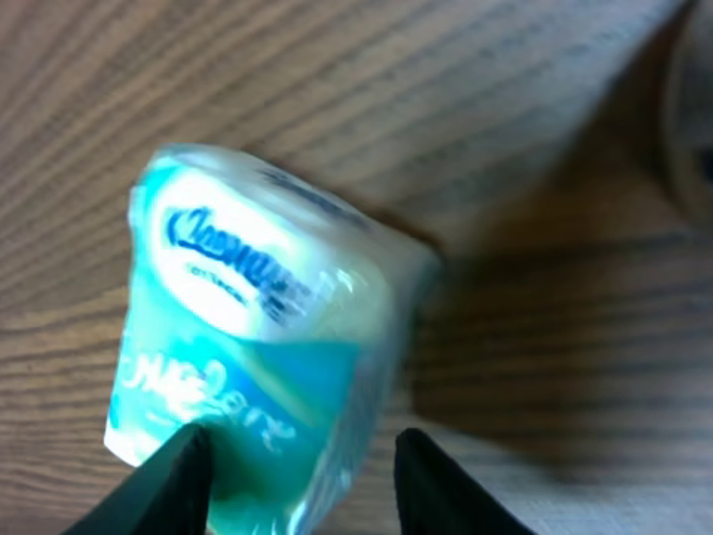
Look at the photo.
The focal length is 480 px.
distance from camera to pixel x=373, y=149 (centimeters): 10.5
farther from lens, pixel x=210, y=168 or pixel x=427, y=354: pixel x=427, y=354
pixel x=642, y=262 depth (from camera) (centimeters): 9.2
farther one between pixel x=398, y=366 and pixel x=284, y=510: pixel x=398, y=366
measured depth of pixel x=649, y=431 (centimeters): 9.7
